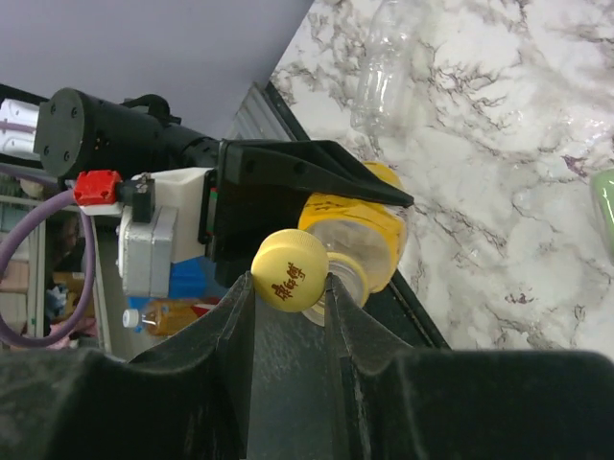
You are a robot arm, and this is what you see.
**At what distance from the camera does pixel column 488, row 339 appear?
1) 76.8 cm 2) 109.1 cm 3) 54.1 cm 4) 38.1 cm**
4) 38.1 cm

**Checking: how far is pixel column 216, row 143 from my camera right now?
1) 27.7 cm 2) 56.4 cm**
1) 27.7 cm

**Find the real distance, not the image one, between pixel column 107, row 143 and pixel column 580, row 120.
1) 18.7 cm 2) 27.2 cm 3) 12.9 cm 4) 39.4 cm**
4) 39.4 cm

